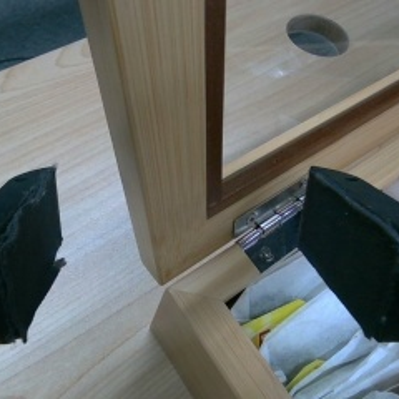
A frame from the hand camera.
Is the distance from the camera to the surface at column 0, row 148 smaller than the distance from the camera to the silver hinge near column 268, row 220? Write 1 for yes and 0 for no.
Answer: 0
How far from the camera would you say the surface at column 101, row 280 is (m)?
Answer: ~0.175 m
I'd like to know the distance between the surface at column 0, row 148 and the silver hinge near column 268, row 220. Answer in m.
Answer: ~0.163 m
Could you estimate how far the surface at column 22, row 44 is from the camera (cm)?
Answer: ~111.7 cm
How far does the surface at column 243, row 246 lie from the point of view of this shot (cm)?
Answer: ~11.7 cm
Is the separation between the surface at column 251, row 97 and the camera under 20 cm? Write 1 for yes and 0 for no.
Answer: 0
